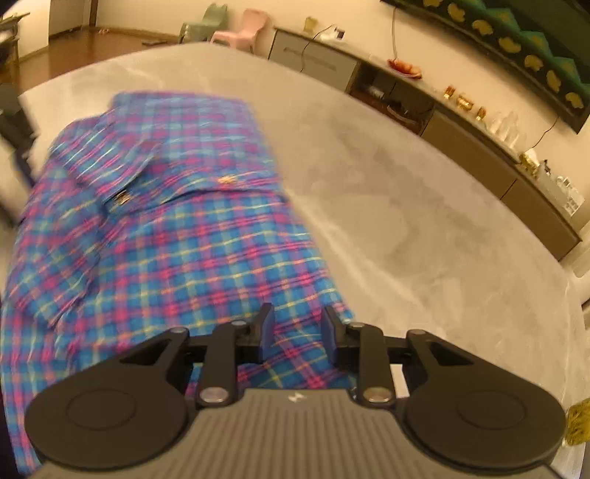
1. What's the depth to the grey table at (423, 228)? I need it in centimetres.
31.9 centimeters.
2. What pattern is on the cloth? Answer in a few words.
Blue and pink plaid
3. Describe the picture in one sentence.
A black gripper is above a plaid shirt lying on a pale table, with a long low cabinet and small chairs in the background.
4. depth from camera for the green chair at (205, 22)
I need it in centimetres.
173.9 centimeters.
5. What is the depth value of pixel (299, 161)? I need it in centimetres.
32.6 centimeters.
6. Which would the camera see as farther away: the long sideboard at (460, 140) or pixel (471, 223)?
The long sideboard at (460, 140).
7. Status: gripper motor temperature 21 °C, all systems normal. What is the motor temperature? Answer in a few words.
21 °C
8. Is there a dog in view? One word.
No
